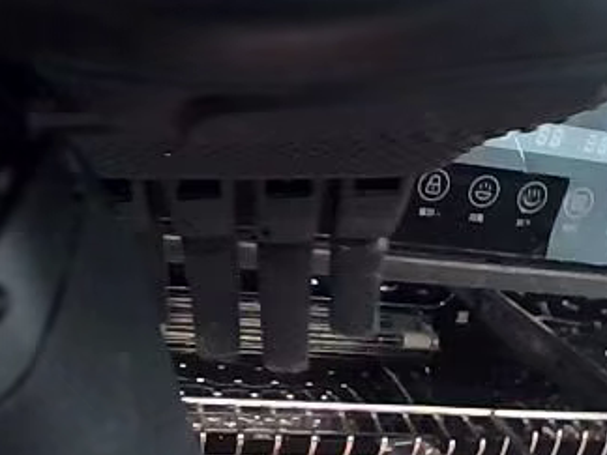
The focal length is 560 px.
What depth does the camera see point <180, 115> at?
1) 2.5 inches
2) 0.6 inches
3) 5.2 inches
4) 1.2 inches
1) 2.5 inches
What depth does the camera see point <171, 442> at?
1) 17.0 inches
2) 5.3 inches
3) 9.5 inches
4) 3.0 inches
4) 3.0 inches
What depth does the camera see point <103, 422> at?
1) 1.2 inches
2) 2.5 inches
2) 2.5 inches
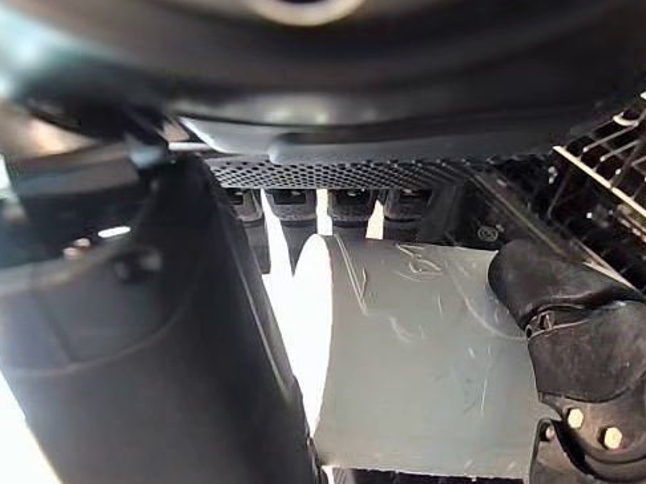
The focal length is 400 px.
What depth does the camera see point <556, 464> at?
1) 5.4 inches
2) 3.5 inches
2) 3.5 inches
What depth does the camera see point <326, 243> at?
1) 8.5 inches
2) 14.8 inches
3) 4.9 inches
3) 4.9 inches
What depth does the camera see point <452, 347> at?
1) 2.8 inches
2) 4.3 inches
2) 4.3 inches
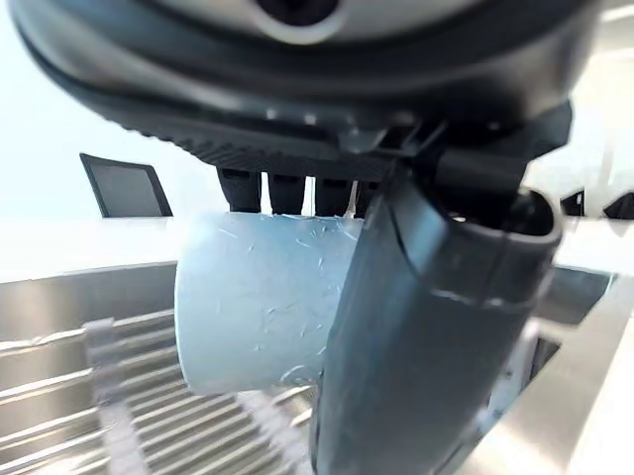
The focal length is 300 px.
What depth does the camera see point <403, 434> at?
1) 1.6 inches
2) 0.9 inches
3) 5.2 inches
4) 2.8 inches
4) 2.8 inches
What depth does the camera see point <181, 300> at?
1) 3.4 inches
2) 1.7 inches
1) 3.4 inches
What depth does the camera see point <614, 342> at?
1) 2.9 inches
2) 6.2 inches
2) 6.2 inches
